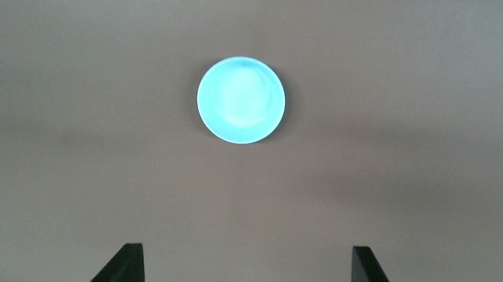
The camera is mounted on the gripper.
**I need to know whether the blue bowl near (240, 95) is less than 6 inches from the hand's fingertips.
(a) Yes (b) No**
b

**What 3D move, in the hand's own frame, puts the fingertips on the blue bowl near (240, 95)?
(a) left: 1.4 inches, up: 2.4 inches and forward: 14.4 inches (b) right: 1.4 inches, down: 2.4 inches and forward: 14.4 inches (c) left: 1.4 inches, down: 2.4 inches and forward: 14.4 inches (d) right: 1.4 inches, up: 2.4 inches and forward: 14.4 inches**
a

